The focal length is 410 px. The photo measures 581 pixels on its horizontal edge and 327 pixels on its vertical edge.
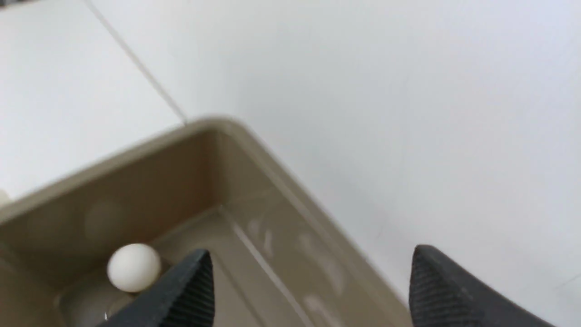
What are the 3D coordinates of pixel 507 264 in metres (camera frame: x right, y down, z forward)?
(0.101, 0.045, 0.200)

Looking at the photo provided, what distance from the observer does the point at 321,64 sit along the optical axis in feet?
0.793

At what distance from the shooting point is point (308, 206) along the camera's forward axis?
0.320 metres

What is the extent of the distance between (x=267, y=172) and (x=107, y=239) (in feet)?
0.500

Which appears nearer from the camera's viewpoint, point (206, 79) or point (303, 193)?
point (303, 193)

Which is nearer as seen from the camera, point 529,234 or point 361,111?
point 529,234

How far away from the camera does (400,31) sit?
7.25 inches

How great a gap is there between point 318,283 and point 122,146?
27.3 centimetres

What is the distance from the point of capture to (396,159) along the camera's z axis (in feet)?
0.747

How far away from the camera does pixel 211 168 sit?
38.9 cm

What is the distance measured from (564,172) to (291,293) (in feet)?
0.870

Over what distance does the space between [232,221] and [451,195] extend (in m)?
0.253

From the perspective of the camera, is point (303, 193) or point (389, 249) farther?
point (303, 193)

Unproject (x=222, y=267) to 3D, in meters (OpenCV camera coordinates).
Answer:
(-0.072, 0.089, 0.382)

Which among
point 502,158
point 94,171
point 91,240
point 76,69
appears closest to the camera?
point 502,158

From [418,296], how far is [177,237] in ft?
1.060

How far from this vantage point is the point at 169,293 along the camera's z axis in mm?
89

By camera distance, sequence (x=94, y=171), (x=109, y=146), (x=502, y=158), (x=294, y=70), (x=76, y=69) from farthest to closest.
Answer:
1. (x=76, y=69)
2. (x=109, y=146)
3. (x=94, y=171)
4. (x=294, y=70)
5. (x=502, y=158)

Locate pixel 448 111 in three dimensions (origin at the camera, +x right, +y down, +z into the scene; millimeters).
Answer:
(67, -26, 185)

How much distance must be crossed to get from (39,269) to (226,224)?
0.159 metres

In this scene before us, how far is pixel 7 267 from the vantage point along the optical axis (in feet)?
0.983

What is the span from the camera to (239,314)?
1.176 feet

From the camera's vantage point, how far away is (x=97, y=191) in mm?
329
